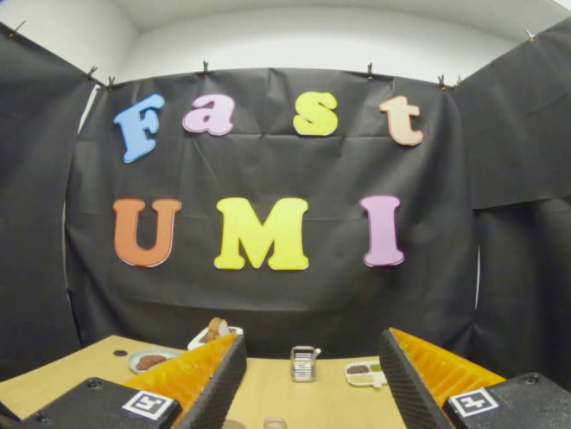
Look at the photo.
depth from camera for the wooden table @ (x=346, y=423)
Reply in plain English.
Along the camera's viewing axis, the wooden table @ (x=346, y=423) is 0.458 m out.

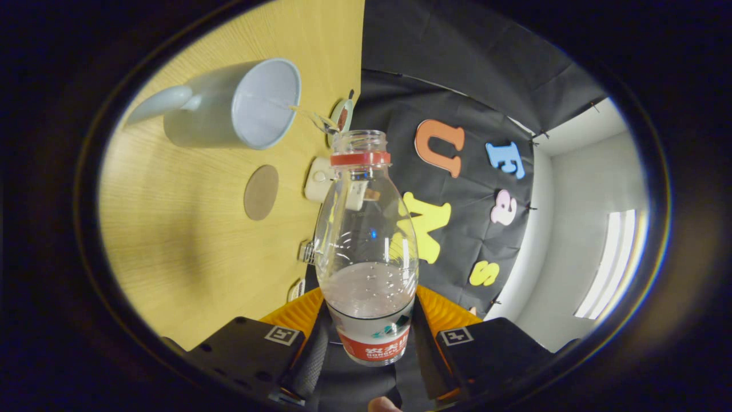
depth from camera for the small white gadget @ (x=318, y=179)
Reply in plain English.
Along the camera's viewing axis, the small white gadget @ (x=318, y=179) is 0.457 m out.

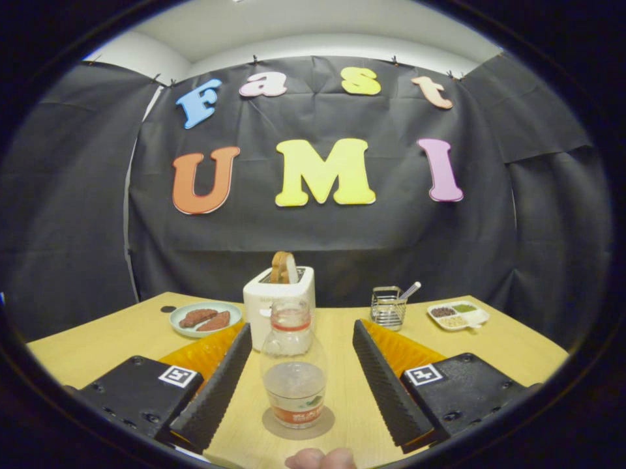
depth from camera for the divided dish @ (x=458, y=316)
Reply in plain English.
Along the camera's viewing axis, the divided dish @ (x=458, y=316) is 0.421 m out.

